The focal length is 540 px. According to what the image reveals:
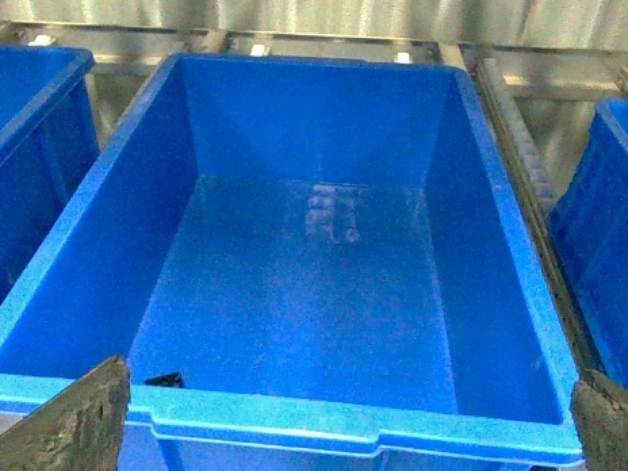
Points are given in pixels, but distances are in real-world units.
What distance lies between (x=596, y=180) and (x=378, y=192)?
273 millimetres

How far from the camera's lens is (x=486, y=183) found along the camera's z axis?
493 mm

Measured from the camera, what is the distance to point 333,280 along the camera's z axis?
1.999 ft

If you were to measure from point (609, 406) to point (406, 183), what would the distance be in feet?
2.242

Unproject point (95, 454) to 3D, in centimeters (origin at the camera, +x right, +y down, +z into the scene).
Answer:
(-3.5, 3.5, 8.3)

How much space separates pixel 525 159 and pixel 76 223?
548 mm

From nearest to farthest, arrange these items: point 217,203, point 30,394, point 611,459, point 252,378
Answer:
point 611,459 → point 30,394 → point 252,378 → point 217,203

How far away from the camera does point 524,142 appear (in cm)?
73.4

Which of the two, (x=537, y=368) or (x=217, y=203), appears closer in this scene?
(x=537, y=368)

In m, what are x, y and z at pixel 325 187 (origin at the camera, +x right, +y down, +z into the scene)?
(0.016, -0.067, 0.764)

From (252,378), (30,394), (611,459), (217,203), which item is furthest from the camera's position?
(217,203)

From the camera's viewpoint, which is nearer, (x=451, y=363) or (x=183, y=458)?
(x=183, y=458)

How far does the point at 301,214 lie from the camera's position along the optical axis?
70.6 cm

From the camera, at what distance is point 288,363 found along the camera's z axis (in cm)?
51.3

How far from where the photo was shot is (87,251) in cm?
41.3

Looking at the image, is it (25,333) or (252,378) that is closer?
(25,333)

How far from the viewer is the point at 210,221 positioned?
2.246ft

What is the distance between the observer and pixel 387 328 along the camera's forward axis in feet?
1.825

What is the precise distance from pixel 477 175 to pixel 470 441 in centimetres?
31.2

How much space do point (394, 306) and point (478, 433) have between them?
12.05 inches

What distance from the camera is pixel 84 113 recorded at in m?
0.640

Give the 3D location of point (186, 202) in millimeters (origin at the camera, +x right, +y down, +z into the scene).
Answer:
(-167, -43, 702)

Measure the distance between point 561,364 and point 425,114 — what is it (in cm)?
45.1
